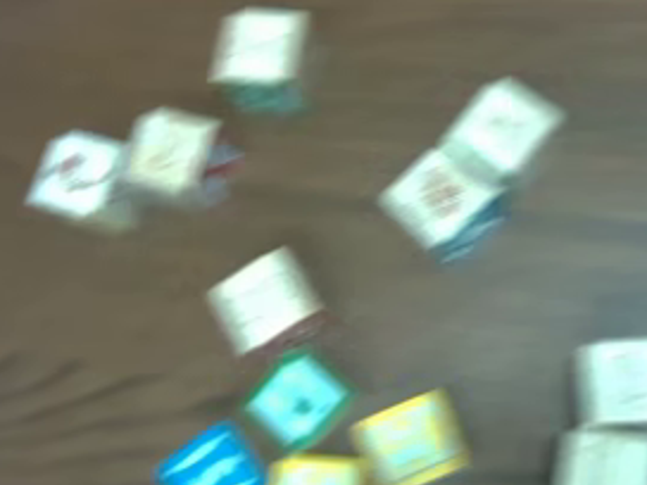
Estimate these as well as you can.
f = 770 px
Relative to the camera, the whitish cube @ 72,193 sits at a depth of 32 cm.
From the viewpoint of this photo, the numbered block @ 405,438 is 28 cm away.
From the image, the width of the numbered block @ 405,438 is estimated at 3 cm.
